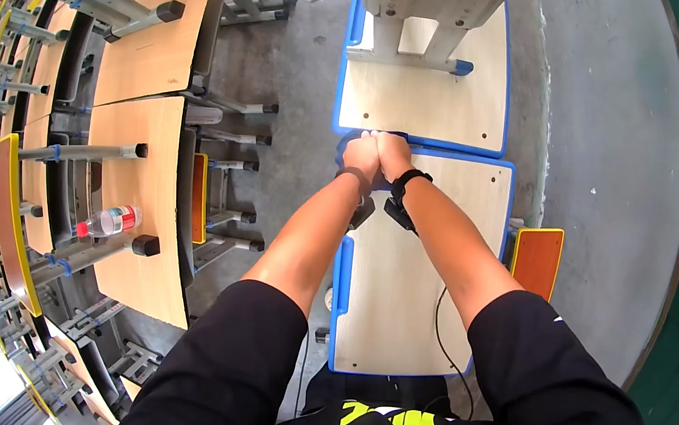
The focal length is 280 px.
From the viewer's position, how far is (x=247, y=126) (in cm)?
130.1

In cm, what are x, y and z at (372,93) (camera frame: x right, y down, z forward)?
(6.8, -25.0, 54.8)

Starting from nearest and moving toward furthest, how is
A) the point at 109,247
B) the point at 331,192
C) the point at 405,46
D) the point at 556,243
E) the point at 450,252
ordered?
the point at 450,252, the point at 331,192, the point at 405,46, the point at 109,247, the point at 556,243

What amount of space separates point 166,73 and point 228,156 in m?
0.797

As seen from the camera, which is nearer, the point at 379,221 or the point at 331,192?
the point at 331,192

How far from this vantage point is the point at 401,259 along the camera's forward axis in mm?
587

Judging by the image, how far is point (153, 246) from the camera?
64.4cm

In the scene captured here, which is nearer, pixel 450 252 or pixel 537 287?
pixel 450 252

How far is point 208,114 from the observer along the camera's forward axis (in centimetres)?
86.5

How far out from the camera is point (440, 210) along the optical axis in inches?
13.50

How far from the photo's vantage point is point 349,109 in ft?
1.849

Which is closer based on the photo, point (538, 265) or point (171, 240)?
point (171, 240)

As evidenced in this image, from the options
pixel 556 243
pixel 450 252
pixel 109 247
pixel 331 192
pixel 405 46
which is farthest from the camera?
pixel 556 243

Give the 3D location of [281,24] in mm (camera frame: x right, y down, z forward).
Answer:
(-323, -973, 1198)

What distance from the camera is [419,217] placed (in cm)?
37.8

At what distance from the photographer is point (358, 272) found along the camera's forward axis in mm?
615

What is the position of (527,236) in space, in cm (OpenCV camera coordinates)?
(70.0, 9.9, 87.6)

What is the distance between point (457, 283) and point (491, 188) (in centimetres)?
36.4

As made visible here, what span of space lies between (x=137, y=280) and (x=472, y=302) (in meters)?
0.902

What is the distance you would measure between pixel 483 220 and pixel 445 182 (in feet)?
0.425

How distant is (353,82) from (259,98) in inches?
36.64

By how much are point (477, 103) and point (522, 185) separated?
37.78 inches

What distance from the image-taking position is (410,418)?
0.750 feet
